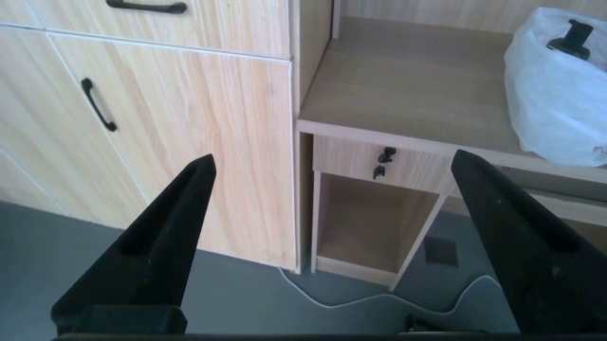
* **farther from lens, the point at (497, 135) or the point at (391, 36):** the point at (391, 36)
* **viewer distance to the point at (244, 303):** 0.938 m
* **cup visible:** no
* **nearest pick (the bag, the point at (116, 145)):** the bag
